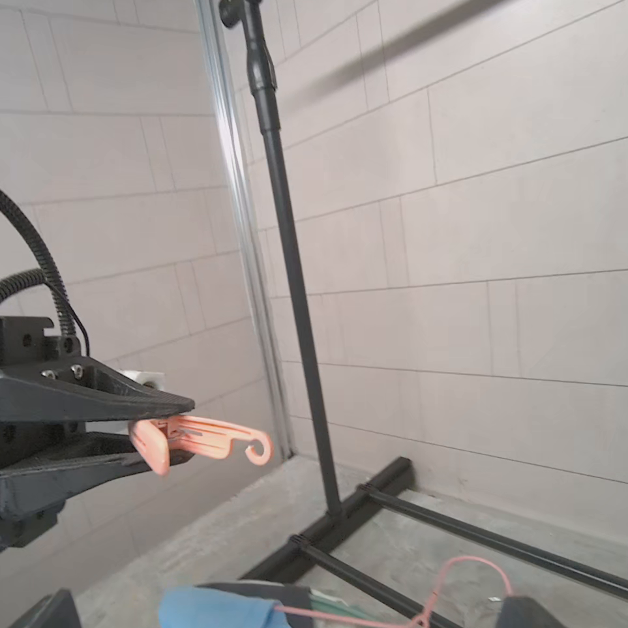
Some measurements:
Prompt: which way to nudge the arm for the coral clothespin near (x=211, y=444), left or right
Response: left

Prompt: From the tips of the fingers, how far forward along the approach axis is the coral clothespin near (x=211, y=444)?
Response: about 10.2 centimeters

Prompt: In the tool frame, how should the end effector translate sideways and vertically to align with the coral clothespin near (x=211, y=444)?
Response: left: 3.4 centimeters, down: 3.2 centimeters

